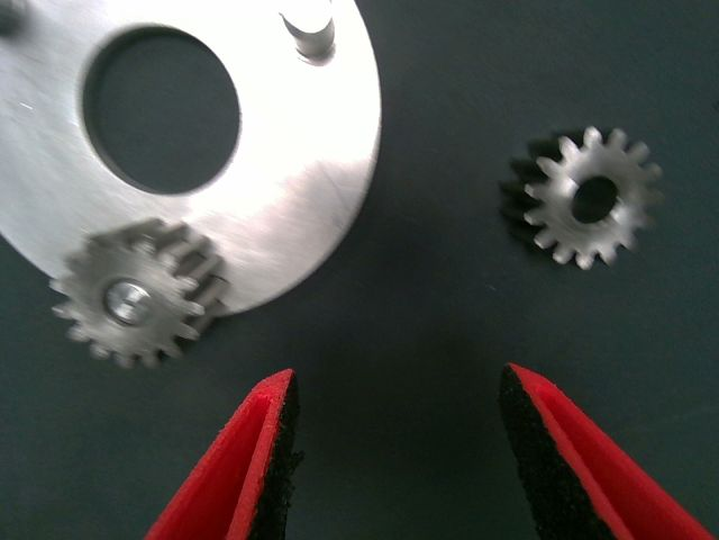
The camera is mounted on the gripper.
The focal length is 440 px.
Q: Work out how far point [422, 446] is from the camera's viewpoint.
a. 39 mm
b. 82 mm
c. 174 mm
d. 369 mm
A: c
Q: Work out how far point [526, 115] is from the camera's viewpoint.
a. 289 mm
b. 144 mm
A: b
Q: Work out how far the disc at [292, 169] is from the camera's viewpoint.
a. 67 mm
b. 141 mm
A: b
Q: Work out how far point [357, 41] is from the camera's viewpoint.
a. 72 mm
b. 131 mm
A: b
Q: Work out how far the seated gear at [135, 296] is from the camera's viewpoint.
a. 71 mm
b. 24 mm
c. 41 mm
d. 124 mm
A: d
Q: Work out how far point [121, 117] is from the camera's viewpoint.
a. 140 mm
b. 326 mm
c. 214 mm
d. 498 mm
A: a
